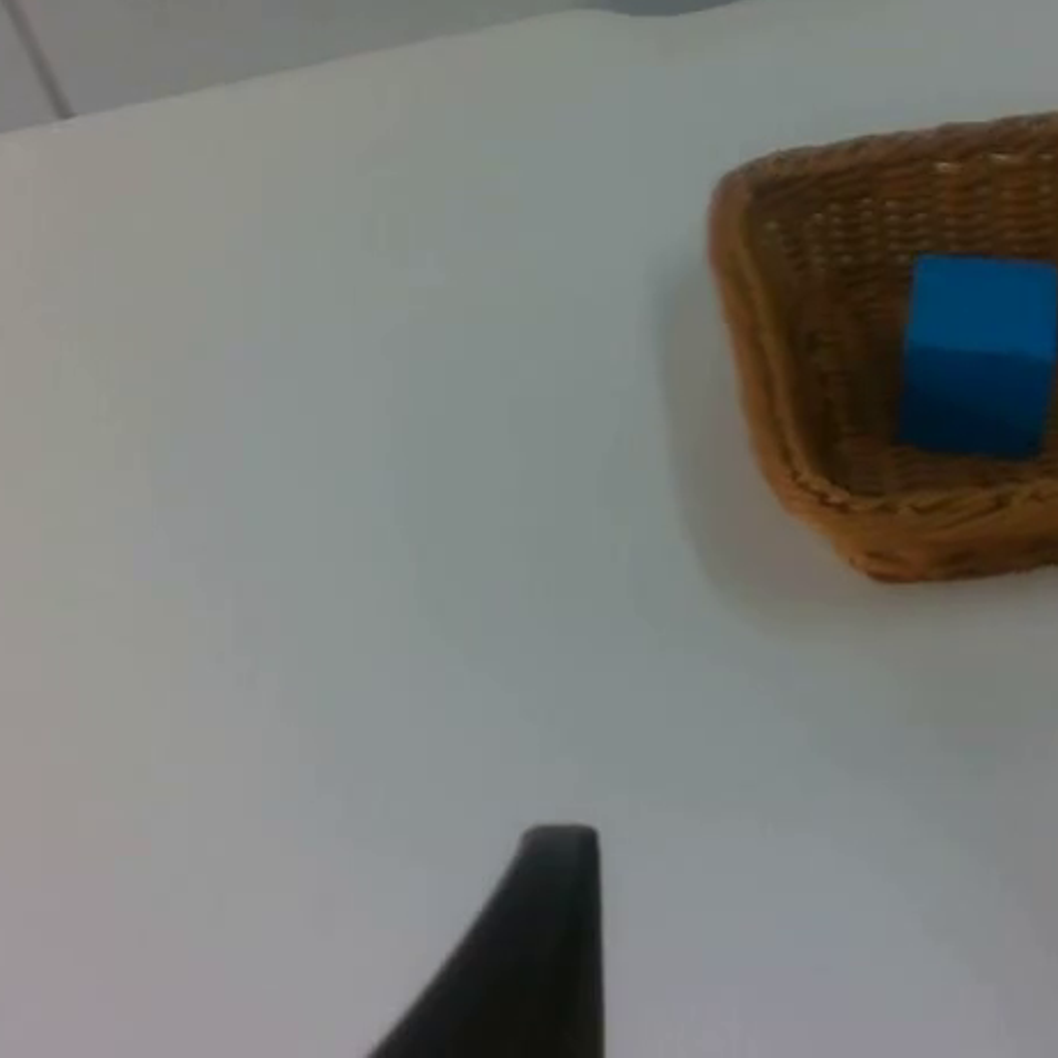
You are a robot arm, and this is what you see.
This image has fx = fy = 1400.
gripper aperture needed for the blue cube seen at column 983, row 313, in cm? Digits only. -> 4.9
